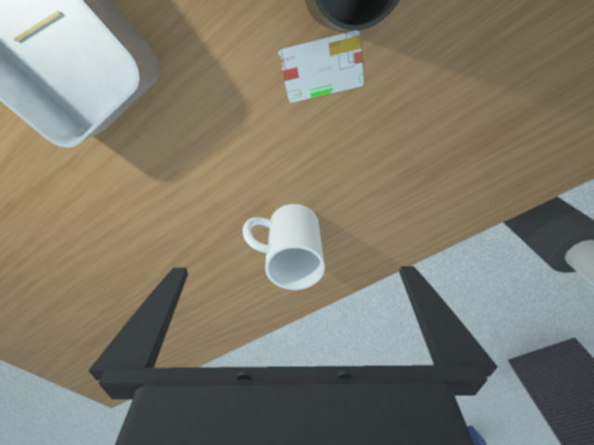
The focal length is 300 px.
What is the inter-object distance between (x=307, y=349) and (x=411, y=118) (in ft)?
5.753

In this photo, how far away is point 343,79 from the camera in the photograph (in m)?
0.329

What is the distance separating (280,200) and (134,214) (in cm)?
21.1

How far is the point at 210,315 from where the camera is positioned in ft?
1.800

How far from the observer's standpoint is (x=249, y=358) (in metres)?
1.894

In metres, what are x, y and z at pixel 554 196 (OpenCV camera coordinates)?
(0.363, -0.037, 0.418)

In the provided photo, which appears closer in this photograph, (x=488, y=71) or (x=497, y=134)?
(x=488, y=71)

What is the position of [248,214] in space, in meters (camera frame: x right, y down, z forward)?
(-0.070, -0.011, 0.427)

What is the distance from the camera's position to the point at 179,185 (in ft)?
1.311

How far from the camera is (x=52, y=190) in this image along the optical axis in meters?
0.400

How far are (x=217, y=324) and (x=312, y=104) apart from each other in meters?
0.431

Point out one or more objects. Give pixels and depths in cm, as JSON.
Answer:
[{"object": "bin", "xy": [71, 66], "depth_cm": 31.6}, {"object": "mug", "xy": [289, 235], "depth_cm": 35.8}, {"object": "card", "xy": [322, 66], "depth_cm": 32.2}]

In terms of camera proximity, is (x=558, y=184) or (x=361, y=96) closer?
(x=361, y=96)

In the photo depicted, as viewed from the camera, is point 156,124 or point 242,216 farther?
point 242,216

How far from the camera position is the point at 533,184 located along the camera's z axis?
16.04 inches

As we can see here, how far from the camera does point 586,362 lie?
171.4cm

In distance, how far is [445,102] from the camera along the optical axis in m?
0.345

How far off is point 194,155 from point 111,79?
114mm
